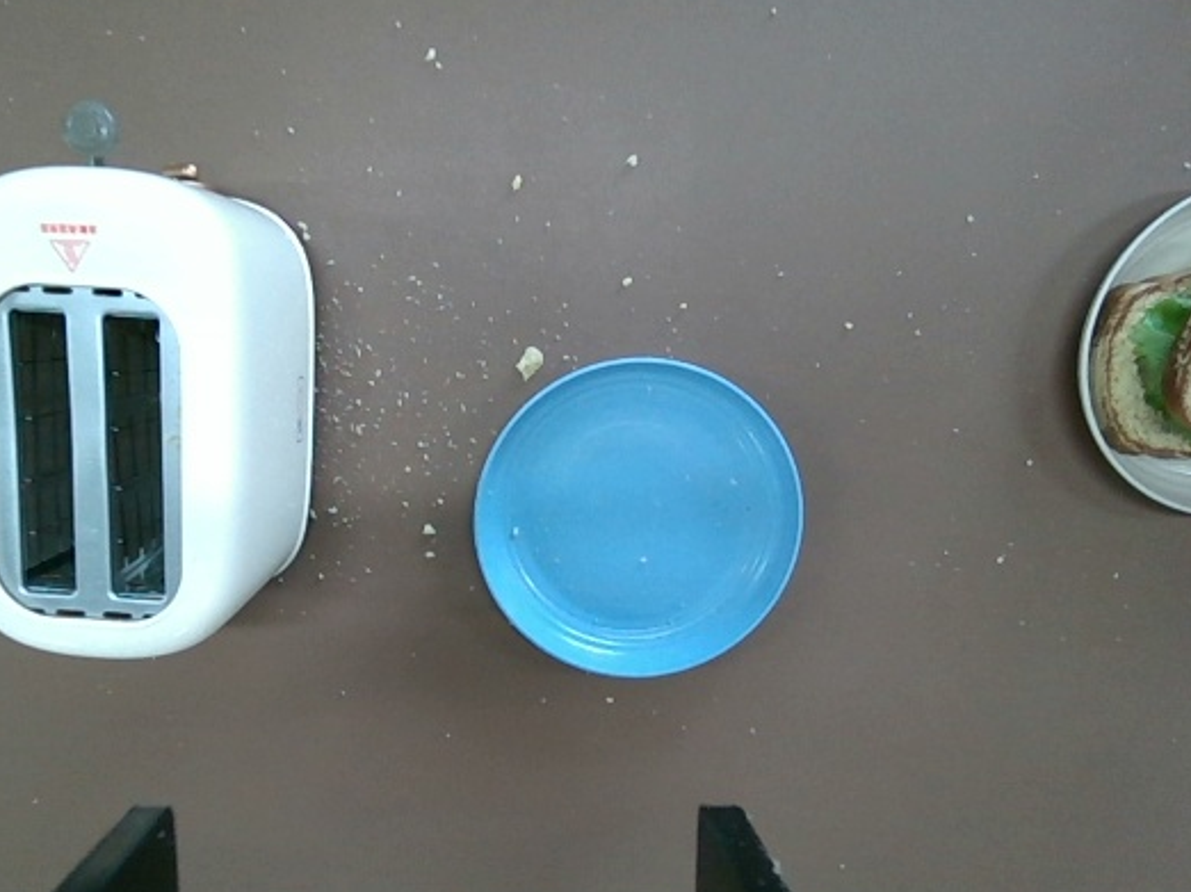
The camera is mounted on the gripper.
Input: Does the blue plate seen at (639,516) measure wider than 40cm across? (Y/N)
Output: N
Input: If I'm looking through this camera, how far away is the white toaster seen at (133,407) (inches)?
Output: 16.2in, roughly.
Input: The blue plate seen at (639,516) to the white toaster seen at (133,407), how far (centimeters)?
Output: My estimate is 30.0cm.
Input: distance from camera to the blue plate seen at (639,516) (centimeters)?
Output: I'd say 55.2cm.
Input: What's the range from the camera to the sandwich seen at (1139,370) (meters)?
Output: About 0.505m.
